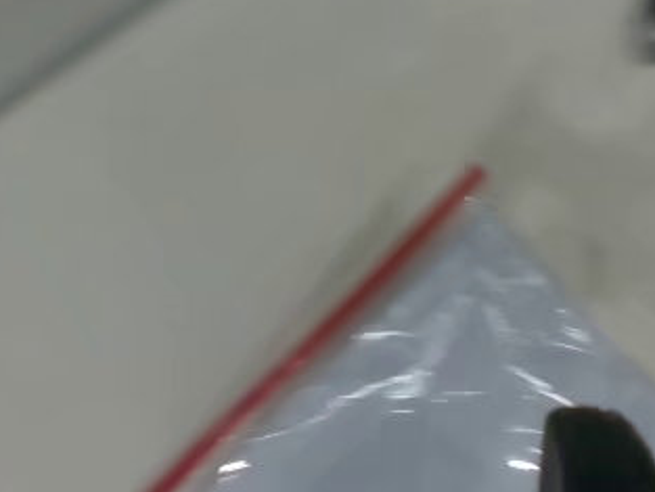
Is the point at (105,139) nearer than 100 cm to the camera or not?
yep

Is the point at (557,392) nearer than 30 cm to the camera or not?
nope

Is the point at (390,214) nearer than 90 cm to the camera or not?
yep

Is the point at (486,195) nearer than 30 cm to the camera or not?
nope

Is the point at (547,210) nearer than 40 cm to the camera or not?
nope

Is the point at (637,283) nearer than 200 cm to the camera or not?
yep

